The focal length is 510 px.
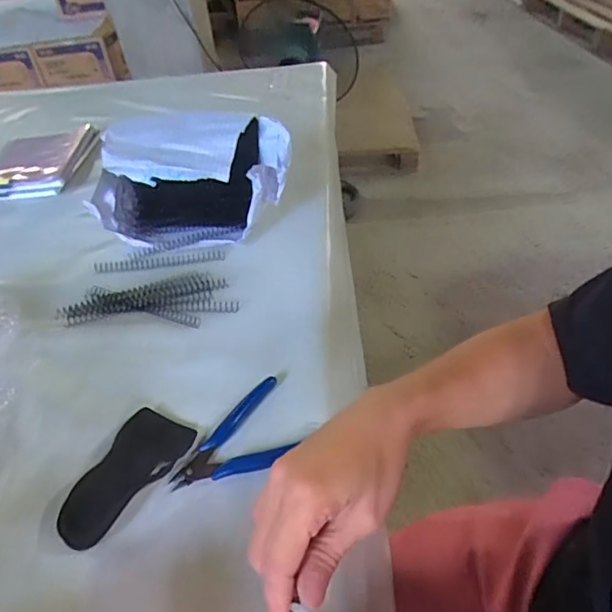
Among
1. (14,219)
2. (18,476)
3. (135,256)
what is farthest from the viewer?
(14,219)

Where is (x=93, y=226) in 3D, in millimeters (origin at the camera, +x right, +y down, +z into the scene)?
(-285, -107, 673)

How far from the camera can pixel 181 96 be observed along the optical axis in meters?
1.10

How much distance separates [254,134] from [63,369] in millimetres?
339

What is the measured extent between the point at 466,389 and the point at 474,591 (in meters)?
0.23

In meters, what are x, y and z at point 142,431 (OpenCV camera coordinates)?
(-0.138, 0.106, 0.427)

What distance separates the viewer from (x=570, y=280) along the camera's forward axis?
1765 millimetres

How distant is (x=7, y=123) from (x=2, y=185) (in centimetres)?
27.7

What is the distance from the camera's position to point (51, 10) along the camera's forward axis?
1865 mm

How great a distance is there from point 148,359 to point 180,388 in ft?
0.18

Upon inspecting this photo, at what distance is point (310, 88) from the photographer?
0.96m

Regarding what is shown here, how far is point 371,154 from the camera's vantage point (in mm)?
2200

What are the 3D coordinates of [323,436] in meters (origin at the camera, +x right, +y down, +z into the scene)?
(0.010, 0.075, 0.296)

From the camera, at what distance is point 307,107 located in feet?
3.02

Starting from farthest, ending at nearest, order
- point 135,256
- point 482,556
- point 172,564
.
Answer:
1. point 135,256
2. point 482,556
3. point 172,564

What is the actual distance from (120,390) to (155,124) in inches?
13.15

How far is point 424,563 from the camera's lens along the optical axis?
48.8 cm

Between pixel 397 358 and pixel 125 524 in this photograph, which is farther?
pixel 397 358

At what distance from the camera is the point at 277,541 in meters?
0.26

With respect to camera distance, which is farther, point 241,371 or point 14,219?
point 14,219

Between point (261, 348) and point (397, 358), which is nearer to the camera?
point (261, 348)

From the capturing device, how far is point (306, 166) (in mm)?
791

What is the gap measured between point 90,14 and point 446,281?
1580 mm
